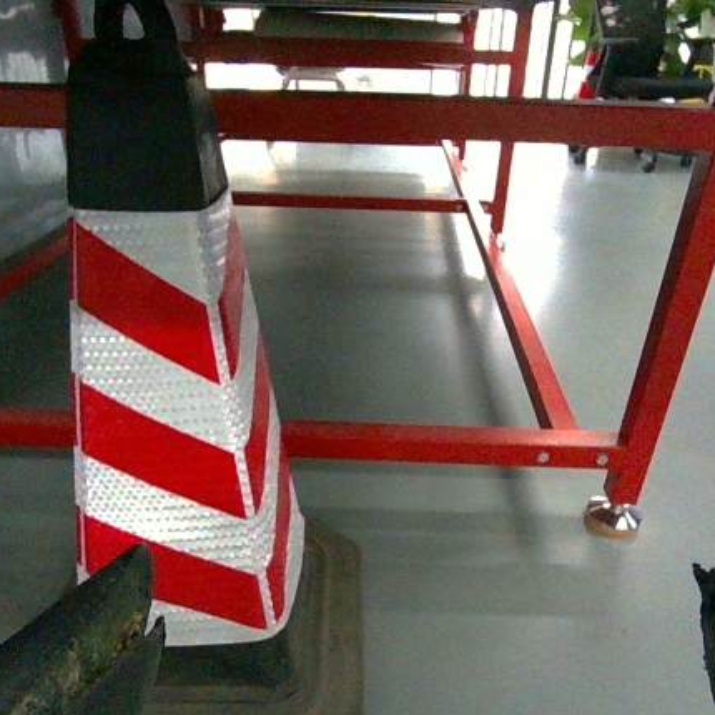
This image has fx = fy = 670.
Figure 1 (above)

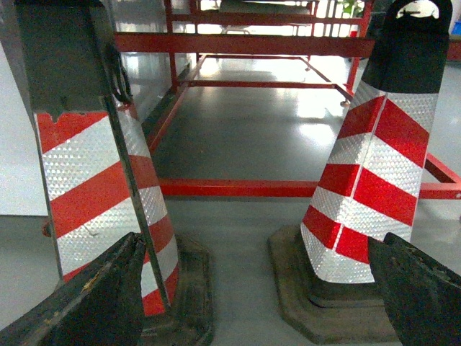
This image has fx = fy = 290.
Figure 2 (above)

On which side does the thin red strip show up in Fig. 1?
Left

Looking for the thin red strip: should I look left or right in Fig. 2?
Right

